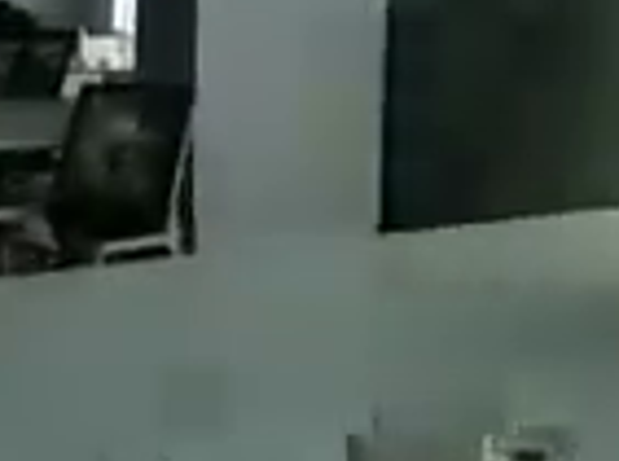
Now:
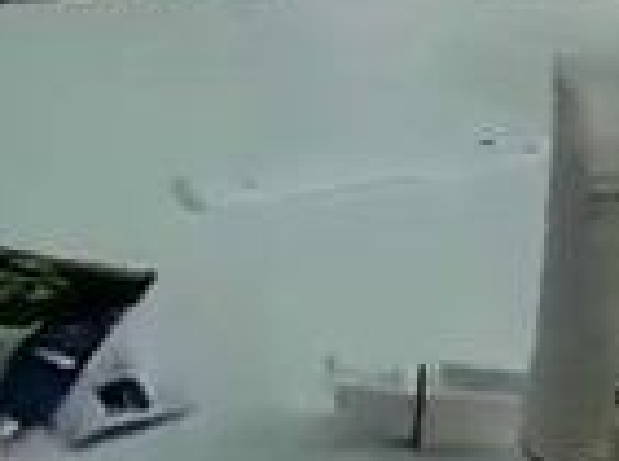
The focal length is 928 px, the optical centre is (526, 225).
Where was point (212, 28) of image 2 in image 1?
[111, 310]
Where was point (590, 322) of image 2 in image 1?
out of view
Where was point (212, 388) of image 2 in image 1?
out of view
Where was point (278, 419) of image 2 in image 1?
out of view
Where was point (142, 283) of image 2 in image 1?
out of view
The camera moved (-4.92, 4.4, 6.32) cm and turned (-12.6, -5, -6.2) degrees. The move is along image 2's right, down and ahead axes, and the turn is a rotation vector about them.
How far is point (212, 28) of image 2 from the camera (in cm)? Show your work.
Same point in image 1: (111, 310)
Lens distortion: too large to triangulate
Depth ≈ 92.1 cm
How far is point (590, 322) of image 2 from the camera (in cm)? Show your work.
Same point in image 1: out of view, so can't triangulate
Depth ≈ 32.0 cm
